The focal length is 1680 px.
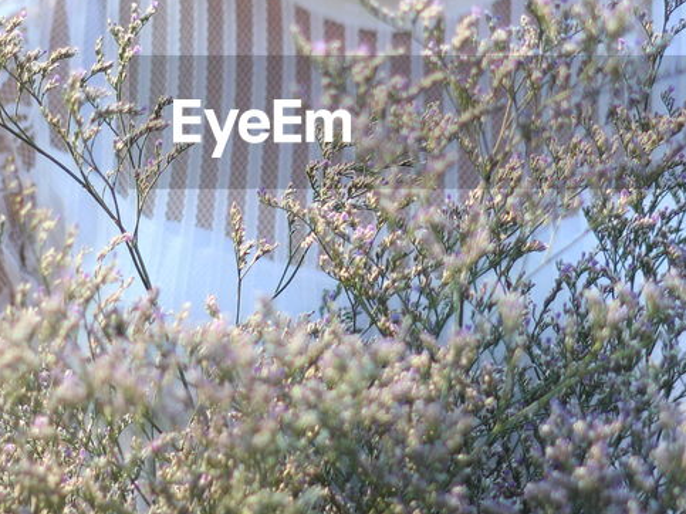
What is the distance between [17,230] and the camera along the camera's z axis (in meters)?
1.59

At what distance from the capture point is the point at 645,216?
0.99 m

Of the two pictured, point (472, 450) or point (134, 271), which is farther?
point (134, 271)

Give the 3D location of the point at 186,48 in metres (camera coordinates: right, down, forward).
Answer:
(-0.17, -0.23, 1.86)

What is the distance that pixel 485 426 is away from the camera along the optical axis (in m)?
0.94

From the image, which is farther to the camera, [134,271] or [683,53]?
[683,53]

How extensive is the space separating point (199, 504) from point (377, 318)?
16 centimetres

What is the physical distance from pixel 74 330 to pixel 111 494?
0.09 meters

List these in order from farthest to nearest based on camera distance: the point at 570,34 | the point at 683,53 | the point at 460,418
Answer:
the point at 683,53 → the point at 570,34 → the point at 460,418

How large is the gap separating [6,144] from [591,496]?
98 cm

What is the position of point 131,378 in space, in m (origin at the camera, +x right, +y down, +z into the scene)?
(-0.10, 0.06, 0.81)

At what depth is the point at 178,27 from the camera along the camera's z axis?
6.12 feet

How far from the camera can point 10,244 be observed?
1.59 m

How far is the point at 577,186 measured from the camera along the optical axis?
0.99 meters

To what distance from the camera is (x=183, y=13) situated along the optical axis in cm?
186

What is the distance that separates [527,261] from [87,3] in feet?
1.83

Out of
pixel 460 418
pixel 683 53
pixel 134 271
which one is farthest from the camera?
pixel 683 53

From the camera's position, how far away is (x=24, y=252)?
148 cm

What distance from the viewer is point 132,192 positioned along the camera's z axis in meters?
1.43

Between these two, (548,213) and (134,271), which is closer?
(548,213)

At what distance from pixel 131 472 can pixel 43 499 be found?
0.05 meters

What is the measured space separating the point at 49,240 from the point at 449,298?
29.5 inches

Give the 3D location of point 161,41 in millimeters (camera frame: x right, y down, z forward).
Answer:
(-203, -240, 1868)
